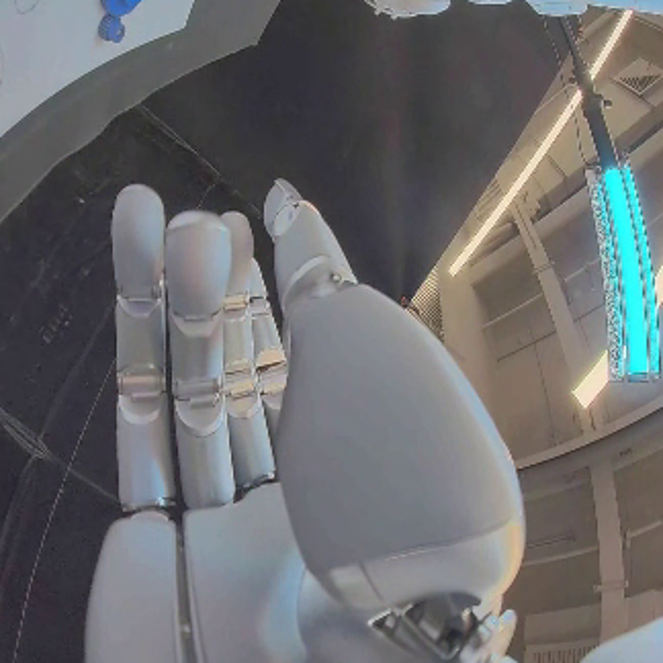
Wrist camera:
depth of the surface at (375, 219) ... 107 centimeters
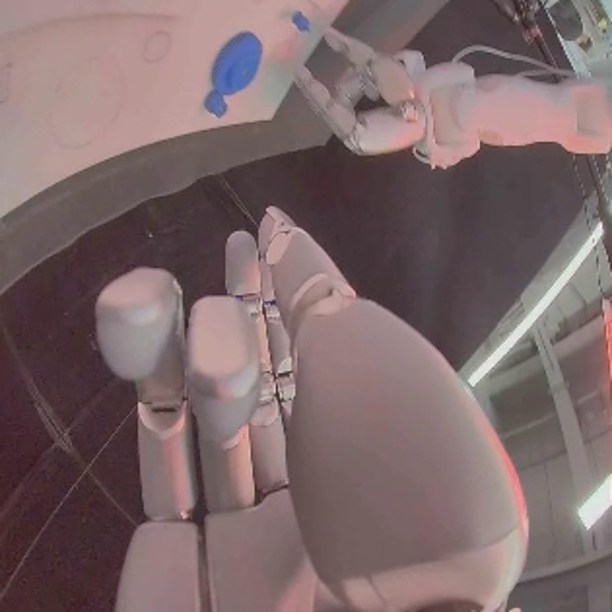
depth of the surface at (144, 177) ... 26 centimeters
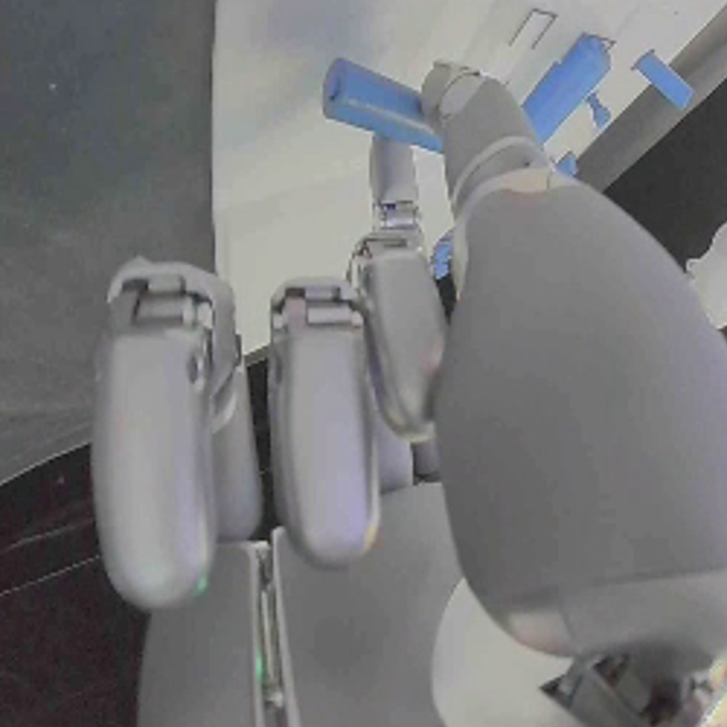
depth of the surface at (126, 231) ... 15 centimeters
